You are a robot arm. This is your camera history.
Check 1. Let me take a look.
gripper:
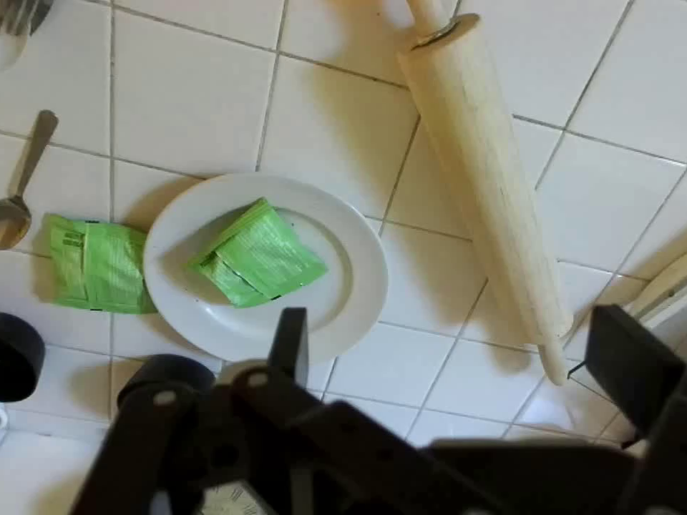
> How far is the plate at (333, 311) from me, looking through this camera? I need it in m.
0.487 m
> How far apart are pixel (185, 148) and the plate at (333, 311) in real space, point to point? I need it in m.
0.192 m
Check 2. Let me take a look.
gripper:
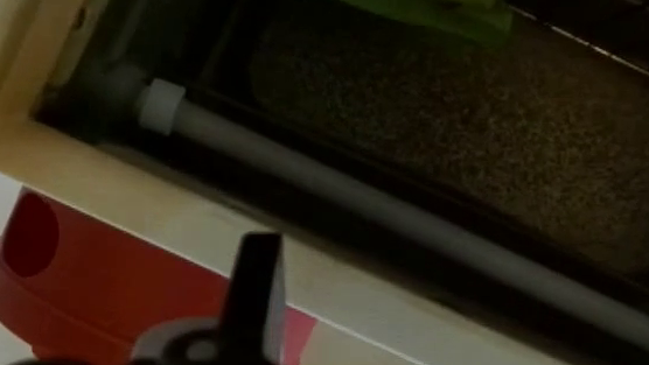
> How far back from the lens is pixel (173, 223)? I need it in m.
0.195 m
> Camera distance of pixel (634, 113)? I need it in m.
0.422 m
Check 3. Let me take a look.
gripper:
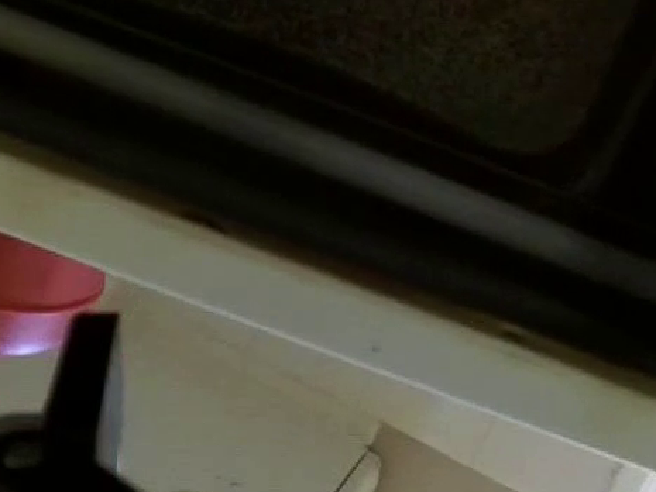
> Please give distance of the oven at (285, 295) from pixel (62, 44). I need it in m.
0.120 m
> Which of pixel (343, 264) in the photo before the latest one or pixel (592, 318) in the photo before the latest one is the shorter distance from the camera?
pixel (343, 264) in the photo before the latest one
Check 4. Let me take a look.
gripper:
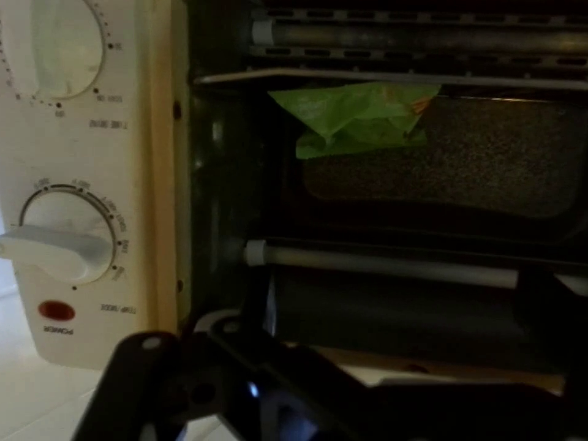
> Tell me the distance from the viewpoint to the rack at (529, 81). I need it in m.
0.173 m
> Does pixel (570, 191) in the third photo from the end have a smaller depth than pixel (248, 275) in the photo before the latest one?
no
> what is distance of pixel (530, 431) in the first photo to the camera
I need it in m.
0.599 m
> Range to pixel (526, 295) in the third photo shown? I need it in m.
0.274 m
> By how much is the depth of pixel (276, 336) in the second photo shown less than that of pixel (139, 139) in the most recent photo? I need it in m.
0.044 m
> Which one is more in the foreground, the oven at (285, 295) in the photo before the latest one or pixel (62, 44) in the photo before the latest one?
the oven at (285, 295) in the photo before the latest one
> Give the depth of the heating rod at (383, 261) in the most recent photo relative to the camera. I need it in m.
0.279 m
